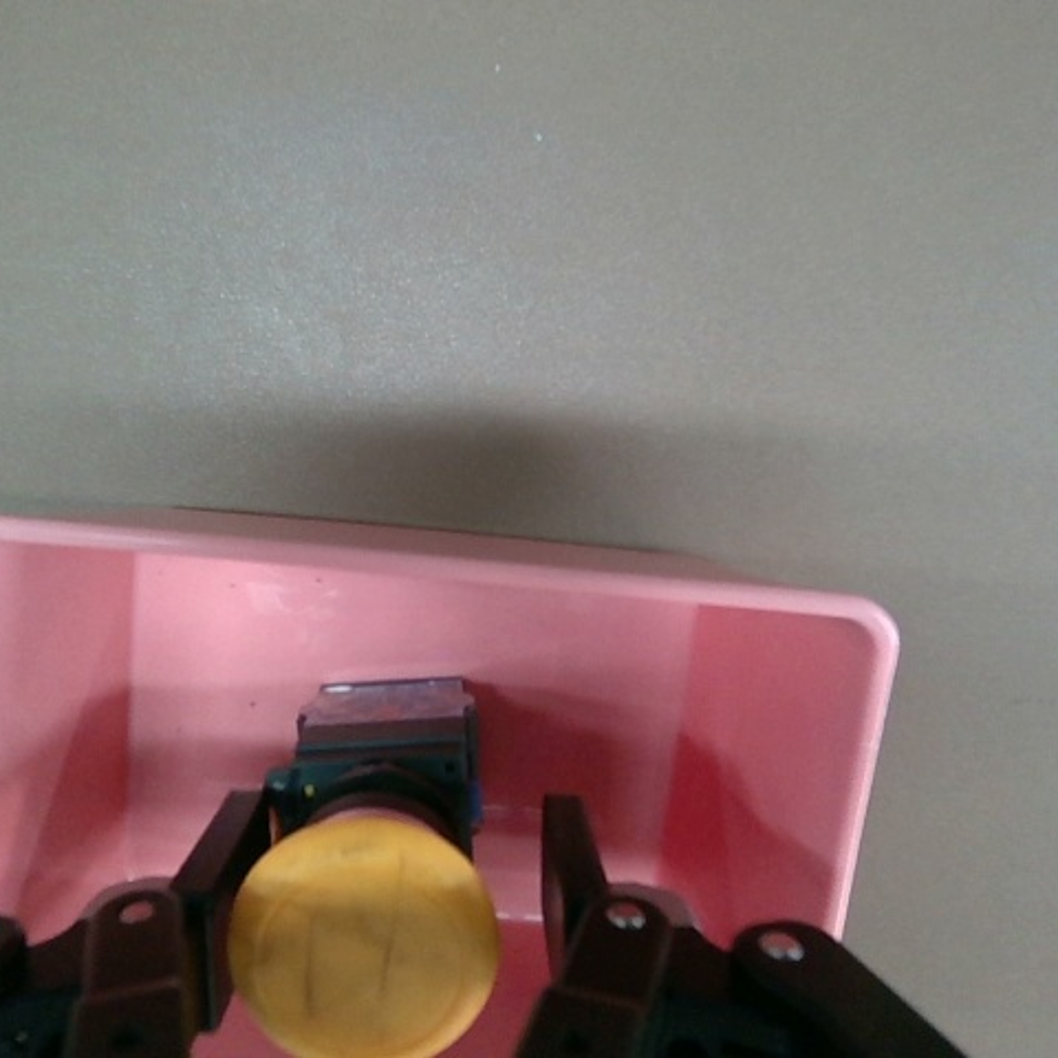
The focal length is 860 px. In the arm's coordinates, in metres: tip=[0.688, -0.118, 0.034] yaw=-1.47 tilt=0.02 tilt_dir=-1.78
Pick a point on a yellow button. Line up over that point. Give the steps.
Yellow button: at (362, 946)
Where the gripper would land: (410, 842)
Error right in the image ≈ -0.005 m
Error up in the image ≈ 0.007 m (measured in the arm's xy plane; from this camera angle, the point appears below the landing spot)
Image right, in the arm's axes = (cos(yaw), sin(yaw)) = (cos(-1.47), sin(-1.47)) = (0.101, -0.995)
Image up, in the arm's axes = (-sin(yaw), cos(yaw)) = (0.995, 0.101)
Move = error right · image right + error up · image up = -0.005 · (0.101, -0.995) + 0.007 · (0.995, 0.101) = (0.006, 0.006) m
Goal = tip + move = (0.688, -0.118) + (0.006, 0.006) = (0.694, -0.112) m
Distance to move = √(0.006² + 0.006²) = 0.008 m
Lined up before the move (within 0.02 m)? 0.008 < 0.02, so yes
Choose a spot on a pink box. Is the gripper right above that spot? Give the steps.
Pink box: at (395, 554)
Where the gripper would land: (410, 842)
Error right in the image ≈ 0.000 m
Error up in the image ≈ 0.060 m
Image right, in the arm's axes = (cos(yaw), sin(yaw)) = (cos(-1.47), sin(-1.47)) = (0.101, -0.995)
Image up, in the arm's axes = (-sin(yaw), cos(yaw)) = (0.995, 0.101)
Move = error right · image right + error up · image up = 0.000 · (0.101, -0.995) + 0.060 · (0.995, 0.101) = (0.060, 0.006) m
Goal = tip + move = (0.688, -0.118) + (0.060, 0.006) = (0.748, -0.112) m
Distance to move = √(0.060² + 0.006²) = 0.060 m
Lined up (within 0.02 m)? 0.060 ≥ 0.02, so no
